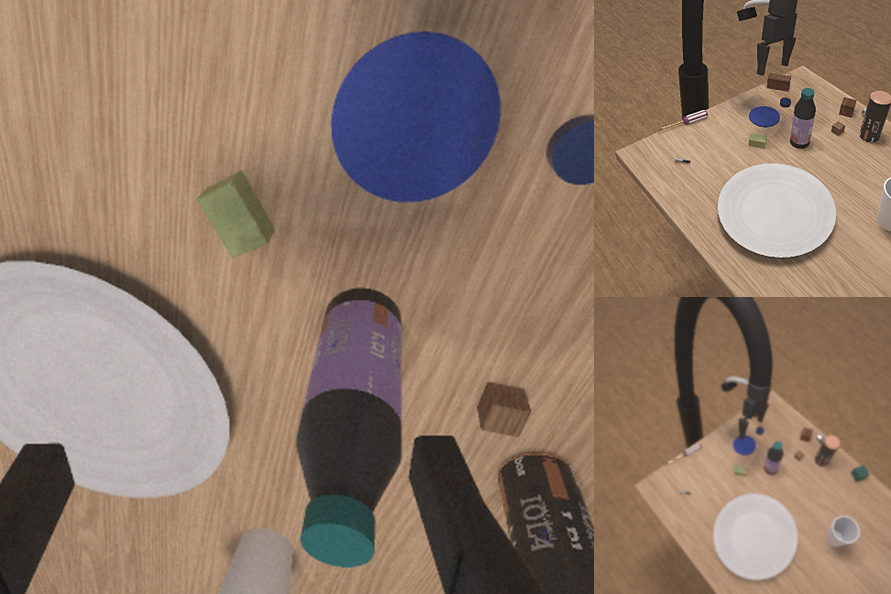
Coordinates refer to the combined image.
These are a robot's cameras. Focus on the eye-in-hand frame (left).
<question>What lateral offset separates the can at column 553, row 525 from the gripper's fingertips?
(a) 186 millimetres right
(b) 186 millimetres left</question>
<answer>a</answer>
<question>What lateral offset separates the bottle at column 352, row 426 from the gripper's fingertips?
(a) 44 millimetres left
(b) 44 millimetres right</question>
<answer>b</answer>
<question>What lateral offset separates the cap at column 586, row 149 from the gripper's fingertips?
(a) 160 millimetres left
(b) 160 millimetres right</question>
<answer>b</answer>
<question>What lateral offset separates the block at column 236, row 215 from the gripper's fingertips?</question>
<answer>13 millimetres left.</answer>
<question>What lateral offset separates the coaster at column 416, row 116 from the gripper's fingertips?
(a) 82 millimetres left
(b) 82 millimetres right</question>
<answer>b</answer>
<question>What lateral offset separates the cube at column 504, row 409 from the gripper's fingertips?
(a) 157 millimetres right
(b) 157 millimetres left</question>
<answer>a</answer>
